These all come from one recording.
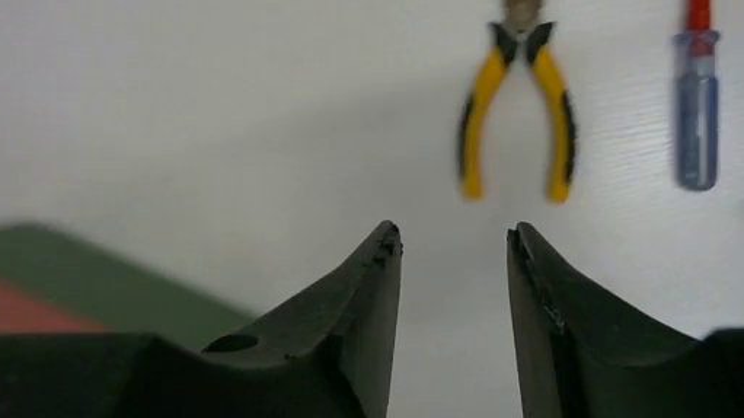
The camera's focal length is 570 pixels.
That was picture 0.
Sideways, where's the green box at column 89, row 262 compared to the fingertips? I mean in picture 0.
left by 22.4 cm

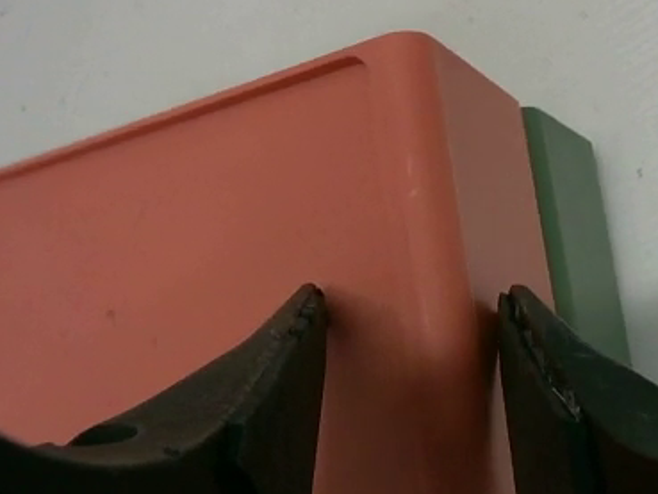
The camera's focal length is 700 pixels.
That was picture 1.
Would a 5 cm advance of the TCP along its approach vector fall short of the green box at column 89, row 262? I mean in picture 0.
yes

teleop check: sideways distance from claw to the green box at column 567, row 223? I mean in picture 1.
right by 4.5 cm

